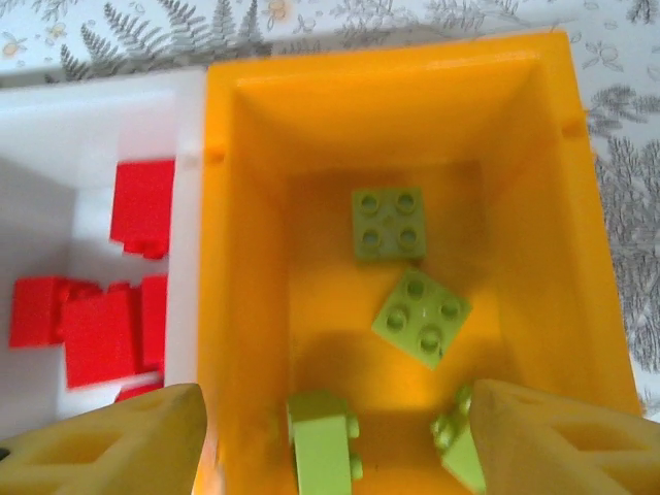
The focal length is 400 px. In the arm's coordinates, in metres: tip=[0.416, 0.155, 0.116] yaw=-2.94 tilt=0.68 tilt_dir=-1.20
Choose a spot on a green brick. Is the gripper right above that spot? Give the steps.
Green brick: at (324, 446)
Where the gripper would land: (364, 371)
Offset right in the picture ≈ -0.013 m
Offset up in the picture ≈ -0.023 m
Picture right, in the arm's axes = (cos(yaw), sin(yaw)) = (cos(-2.94), sin(-2.94)) = (-0.980, -0.200)
Picture up, in the arm's axes = (-sin(yaw), cos(yaw)) = (0.200, -0.980)
Move = offset right · picture right + offset up · picture up = -0.013 · (-0.980, -0.200) + (-0.023) · (0.200, -0.980) = (0.008, 0.025) m
Target = tip + move = (0.416, 0.155) + (0.008, 0.025) = (0.424, 0.180) m
Distance to move = √(0.008² + 0.025²) = 0.026 m
Lined up (within 0.02 m)? 0.026 ≥ 0.02, so no
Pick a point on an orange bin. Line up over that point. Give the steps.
Orange bin: at (258, 258)
Where the gripper would land: (364, 371)
Offset right in the picture ≈ -0.035 m
Offset up in the picture ≈ 0.045 m
Picture right, in the arm's axes = (cos(yaw), sin(yaw)) = (cos(-2.94), sin(-2.94)) = (-0.980, -0.200)
Picture up, in the arm's axes = (-sin(yaw), cos(yaw)) = (0.200, -0.980)
Move = offset right · picture right + offset up · picture up = -0.035 · (-0.980, -0.200) + 0.045 · (0.200, -0.980) = (0.043, -0.037) m
Target = tip + move = (0.416, 0.155) + (0.043, -0.037) = (0.459, 0.118) m
Distance to move = √(0.043² + (-0.037)²) = 0.057 m
Lined up before the move (within 0.02 m)? 0.057 ≥ 0.02, so no
